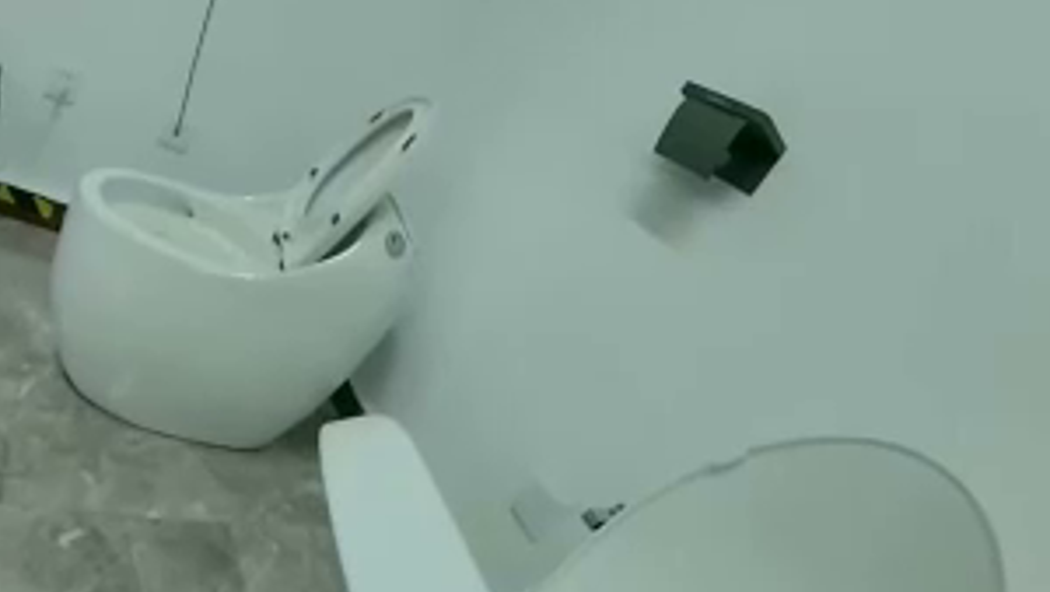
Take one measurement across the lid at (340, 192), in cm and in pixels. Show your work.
Real size ~ 41.5 cm
Opposite edges: (280, 253), (429, 104)
Apparent size = sqrt((429 - 280)**2 + (253 - 104)**2) = 211 px
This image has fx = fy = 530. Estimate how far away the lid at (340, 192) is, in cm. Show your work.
Depth = focal length * real size / apparent size = 530 * 41.5 / 211 = 104.2 cm
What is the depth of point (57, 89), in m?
1.080
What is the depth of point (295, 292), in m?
0.887
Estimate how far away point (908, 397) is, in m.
0.583
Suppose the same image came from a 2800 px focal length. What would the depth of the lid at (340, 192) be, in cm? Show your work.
Depth = focal length * real size / apparent size = 2800 * 41.5 / 211 = 550.7 cm
